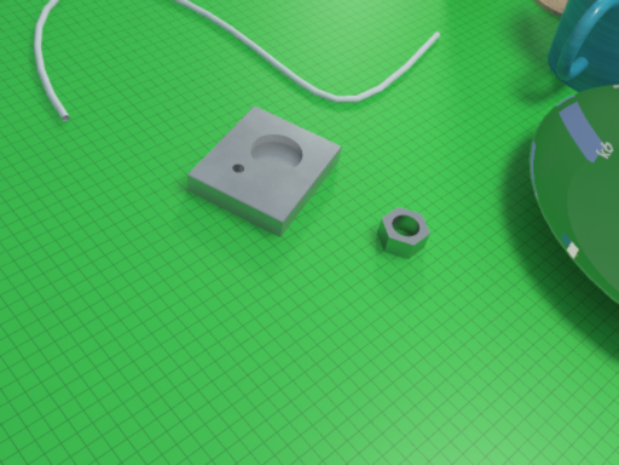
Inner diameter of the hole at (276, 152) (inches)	1.3
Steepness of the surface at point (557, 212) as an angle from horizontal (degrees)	34
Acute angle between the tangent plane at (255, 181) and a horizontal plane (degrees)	0
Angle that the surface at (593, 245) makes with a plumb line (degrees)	90
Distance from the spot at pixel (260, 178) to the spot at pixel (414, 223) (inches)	3.7
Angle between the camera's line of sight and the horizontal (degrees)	49
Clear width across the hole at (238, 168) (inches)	0.3
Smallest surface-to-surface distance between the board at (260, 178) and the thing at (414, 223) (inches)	1.8
